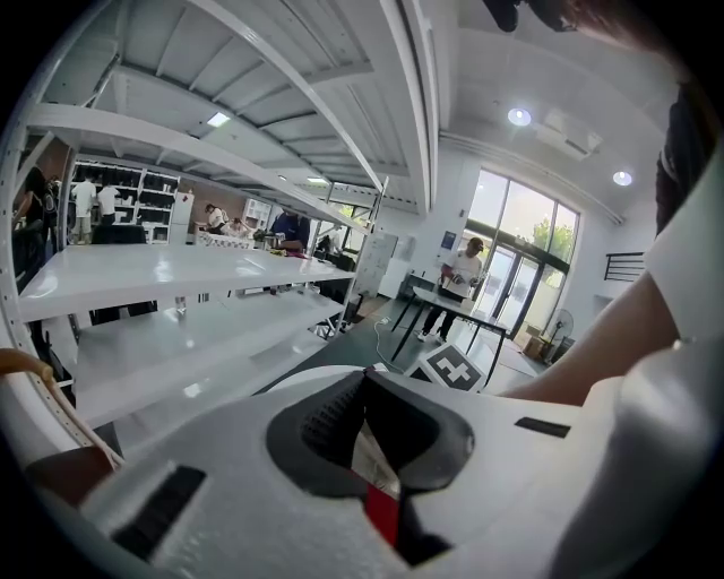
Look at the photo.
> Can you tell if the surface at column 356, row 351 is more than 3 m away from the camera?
no
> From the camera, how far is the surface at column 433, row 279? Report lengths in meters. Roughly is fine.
Its depth is about 4.25 m.
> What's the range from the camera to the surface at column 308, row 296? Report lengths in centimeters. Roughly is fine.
Around 165 cm.
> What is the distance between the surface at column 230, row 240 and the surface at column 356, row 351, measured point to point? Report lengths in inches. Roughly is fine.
Looks like 116 in.
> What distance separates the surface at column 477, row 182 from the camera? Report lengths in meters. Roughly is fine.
3.70 m, roughly.
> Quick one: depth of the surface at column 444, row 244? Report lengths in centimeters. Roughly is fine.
Roughly 411 cm from the viewpoint.
